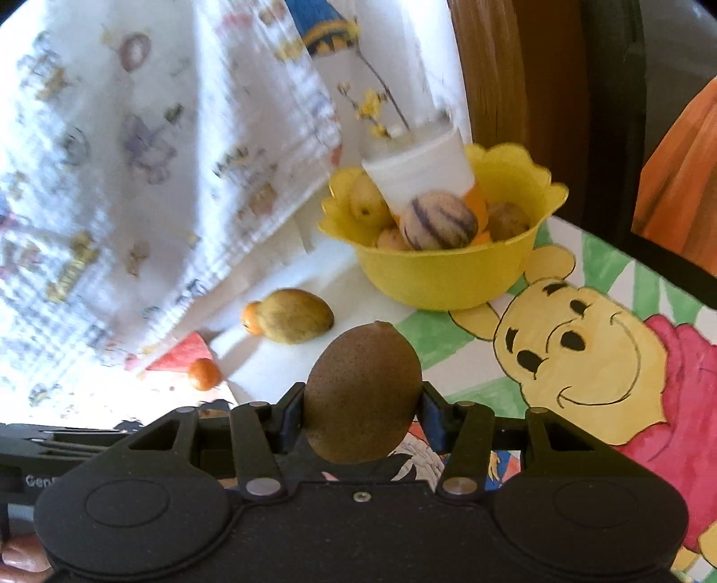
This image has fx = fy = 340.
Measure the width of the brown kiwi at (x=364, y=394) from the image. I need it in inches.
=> Probably around 1.7in.
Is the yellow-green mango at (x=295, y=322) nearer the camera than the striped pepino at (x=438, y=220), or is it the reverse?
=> I'd say the striped pepino.
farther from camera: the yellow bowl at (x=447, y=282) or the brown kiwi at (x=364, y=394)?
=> The yellow bowl, by depth.
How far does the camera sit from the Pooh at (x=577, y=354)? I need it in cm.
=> Depth: 23.0cm.
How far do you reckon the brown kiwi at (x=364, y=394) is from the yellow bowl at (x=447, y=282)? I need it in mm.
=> My estimate is 149mm.
